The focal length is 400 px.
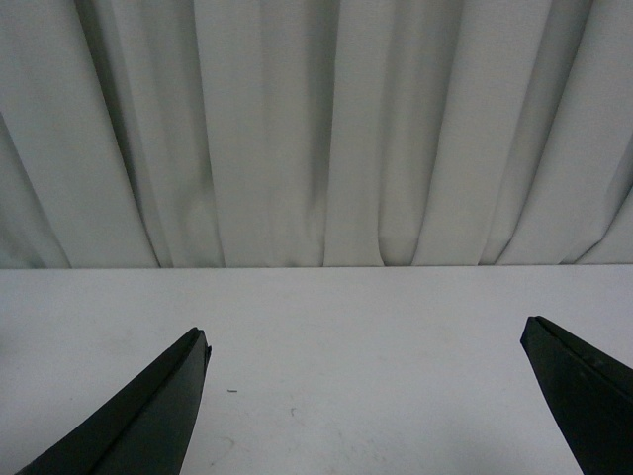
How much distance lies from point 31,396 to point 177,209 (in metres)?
0.25

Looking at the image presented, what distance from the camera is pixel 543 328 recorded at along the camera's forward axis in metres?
0.09

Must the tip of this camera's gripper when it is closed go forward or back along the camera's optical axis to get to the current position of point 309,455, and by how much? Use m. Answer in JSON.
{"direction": "forward", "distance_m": 0.232}

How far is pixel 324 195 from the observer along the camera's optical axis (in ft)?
1.66

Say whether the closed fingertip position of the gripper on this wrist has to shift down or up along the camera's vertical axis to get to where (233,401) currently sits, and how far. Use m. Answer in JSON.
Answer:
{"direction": "down", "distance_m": 0.132}

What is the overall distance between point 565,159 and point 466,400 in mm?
297

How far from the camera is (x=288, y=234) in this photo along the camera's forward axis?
1.752 feet

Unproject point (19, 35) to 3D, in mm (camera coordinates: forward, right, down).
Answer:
(383, -292, -203)

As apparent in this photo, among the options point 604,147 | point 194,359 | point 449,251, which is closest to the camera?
point 194,359

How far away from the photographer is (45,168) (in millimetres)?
466

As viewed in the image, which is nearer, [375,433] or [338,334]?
[375,433]

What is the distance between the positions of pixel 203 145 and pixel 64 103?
149mm

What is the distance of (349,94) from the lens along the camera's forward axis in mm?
410

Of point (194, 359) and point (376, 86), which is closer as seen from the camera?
point (194, 359)

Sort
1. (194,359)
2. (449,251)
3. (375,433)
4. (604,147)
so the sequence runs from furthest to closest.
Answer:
(449,251)
(604,147)
(375,433)
(194,359)

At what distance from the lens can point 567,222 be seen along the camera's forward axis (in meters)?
0.51

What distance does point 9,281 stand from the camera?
555mm

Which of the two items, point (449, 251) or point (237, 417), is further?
point (449, 251)

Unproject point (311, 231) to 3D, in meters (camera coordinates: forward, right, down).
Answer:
(0.537, -0.008, -0.015)

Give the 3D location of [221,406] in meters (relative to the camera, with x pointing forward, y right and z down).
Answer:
(0.375, -0.092, 0.157)

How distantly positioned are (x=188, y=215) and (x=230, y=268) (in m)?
0.10

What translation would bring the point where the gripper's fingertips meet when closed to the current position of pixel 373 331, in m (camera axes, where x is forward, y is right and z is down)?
(0.366, 0.059, 0.083)

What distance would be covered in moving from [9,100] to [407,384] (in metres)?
0.52

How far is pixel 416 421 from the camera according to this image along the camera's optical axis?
0.36 m

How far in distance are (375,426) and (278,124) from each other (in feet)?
1.07

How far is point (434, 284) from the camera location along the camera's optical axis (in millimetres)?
538

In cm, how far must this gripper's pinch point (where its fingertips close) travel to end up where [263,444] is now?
29.1
